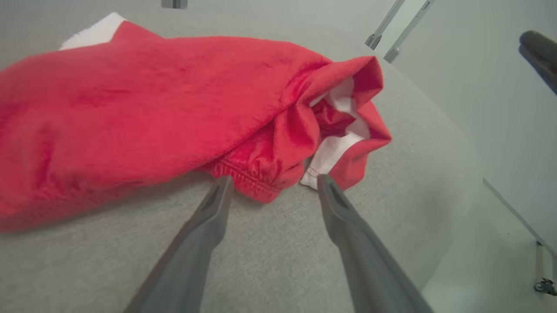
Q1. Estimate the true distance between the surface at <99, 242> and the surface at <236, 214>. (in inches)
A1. 3.3 inches

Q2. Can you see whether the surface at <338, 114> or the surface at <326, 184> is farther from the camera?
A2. the surface at <338, 114>

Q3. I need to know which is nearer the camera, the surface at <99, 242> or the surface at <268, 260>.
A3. the surface at <99, 242>

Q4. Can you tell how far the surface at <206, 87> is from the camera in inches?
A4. 5.6 inches

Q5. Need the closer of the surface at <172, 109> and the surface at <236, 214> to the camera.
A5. the surface at <172, 109>

